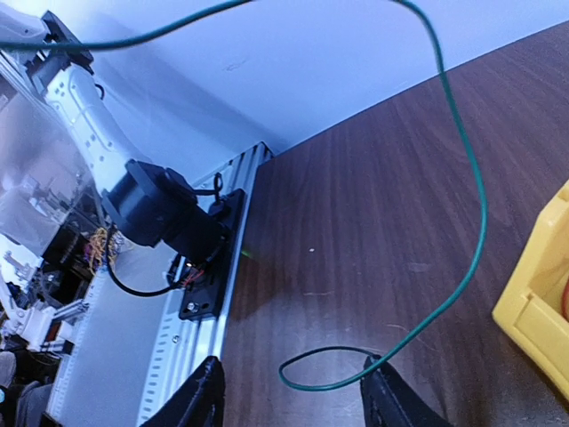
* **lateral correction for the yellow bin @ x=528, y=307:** Right 115 mm
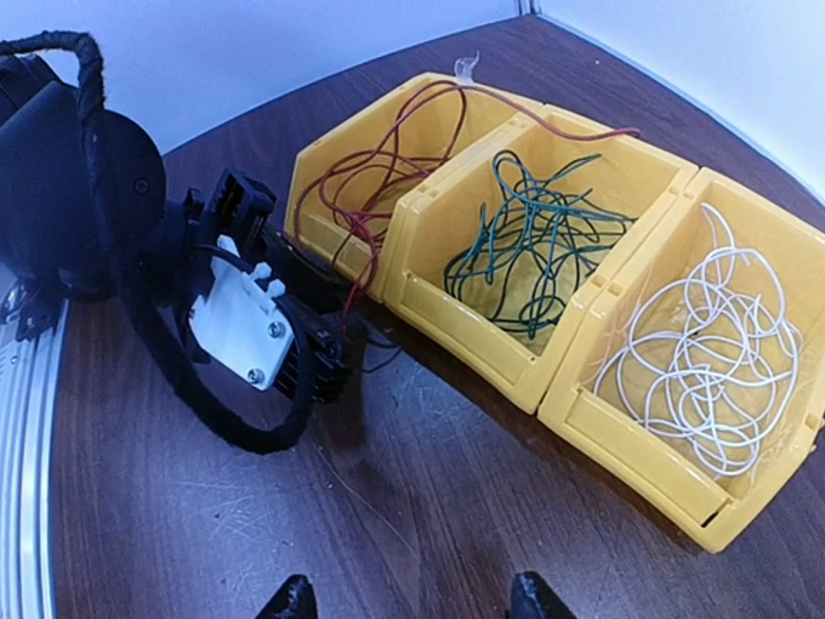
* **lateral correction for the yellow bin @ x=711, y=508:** Right 139 mm
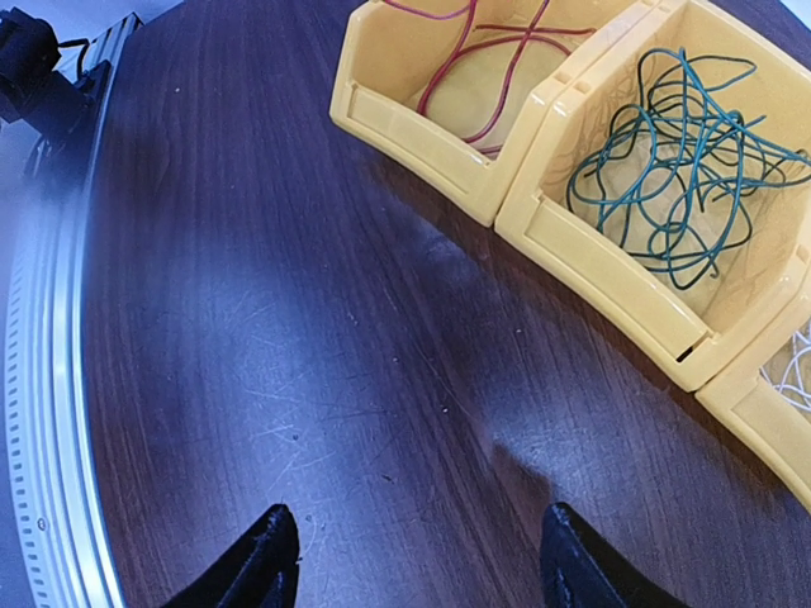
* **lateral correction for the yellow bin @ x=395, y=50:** Left 12 mm
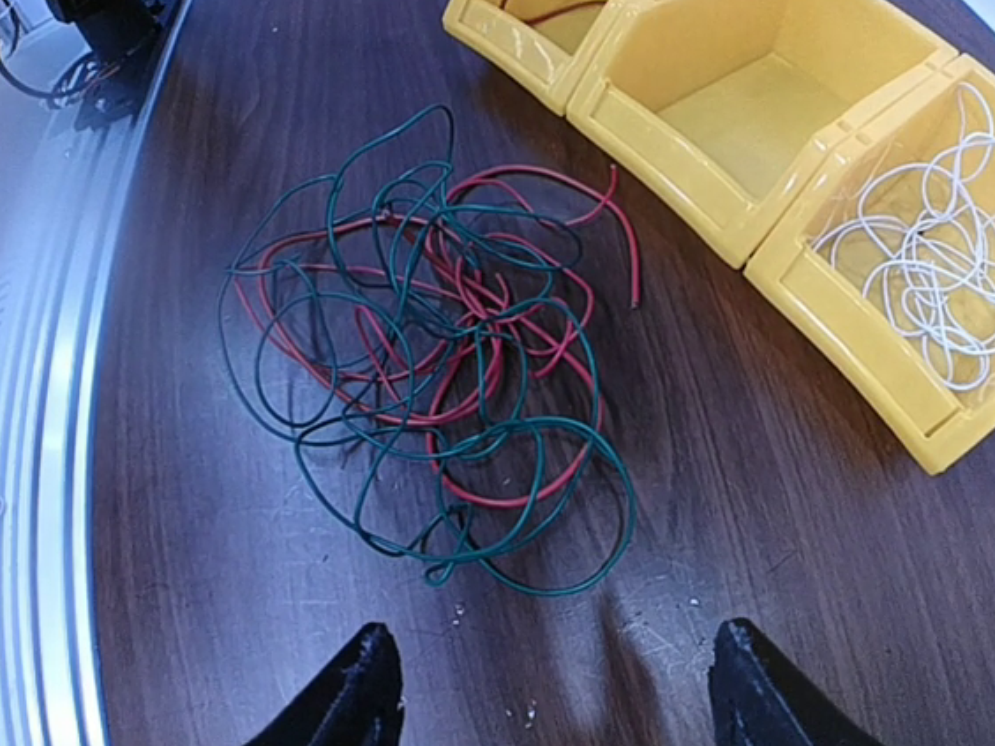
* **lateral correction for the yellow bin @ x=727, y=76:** Right 104 mm
